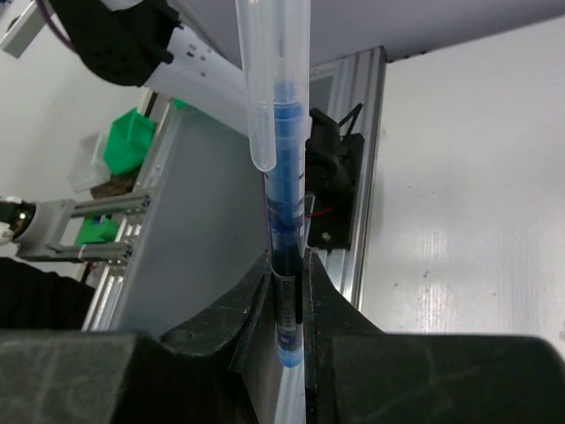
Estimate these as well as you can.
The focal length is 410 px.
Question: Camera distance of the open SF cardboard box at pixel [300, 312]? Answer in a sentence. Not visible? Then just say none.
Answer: none

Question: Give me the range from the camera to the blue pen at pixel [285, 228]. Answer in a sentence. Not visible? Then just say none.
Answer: By my estimate, the blue pen at pixel [285, 228] is 108 millimetres from the camera.

